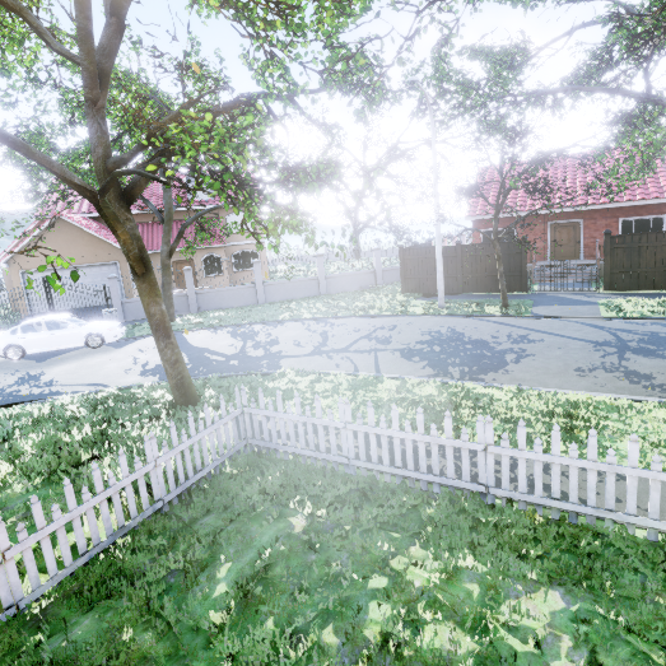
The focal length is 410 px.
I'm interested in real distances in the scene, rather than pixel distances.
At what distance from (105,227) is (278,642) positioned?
3083cm

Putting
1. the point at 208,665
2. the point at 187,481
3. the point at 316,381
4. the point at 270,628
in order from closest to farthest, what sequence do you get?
1. the point at 208,665
2. the point at 270,628
3. the point at 187,481
4. the point at 316,381

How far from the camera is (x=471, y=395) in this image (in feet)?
29.0

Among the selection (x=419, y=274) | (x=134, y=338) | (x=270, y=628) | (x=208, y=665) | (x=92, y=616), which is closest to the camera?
(x=208, y=665)

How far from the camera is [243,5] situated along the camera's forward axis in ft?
24.3

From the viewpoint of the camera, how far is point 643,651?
3.41 m

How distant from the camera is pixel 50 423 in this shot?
9443mm

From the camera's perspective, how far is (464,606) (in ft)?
13.0

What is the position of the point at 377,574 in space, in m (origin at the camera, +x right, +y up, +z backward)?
(0.48, -2.50, -4.43)

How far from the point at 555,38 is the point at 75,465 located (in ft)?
77.2

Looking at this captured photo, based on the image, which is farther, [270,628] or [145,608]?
[145,608]

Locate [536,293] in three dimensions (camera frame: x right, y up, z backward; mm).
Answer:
(9430, 1874, -18385)

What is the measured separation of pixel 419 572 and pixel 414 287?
58.5 ft

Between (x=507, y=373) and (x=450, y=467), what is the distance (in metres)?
5.19

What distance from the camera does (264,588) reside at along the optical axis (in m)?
4.42

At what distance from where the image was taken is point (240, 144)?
444 cm

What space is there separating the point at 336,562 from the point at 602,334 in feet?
37.0

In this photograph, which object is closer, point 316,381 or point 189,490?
point 189,490

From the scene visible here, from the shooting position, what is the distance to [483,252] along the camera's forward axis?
747 inches

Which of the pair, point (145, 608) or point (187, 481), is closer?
point (145, 608)

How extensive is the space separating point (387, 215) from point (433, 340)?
7010 millimetres

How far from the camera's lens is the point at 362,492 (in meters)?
5.77

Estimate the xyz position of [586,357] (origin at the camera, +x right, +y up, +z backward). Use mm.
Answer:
(6569, -594, -10367)
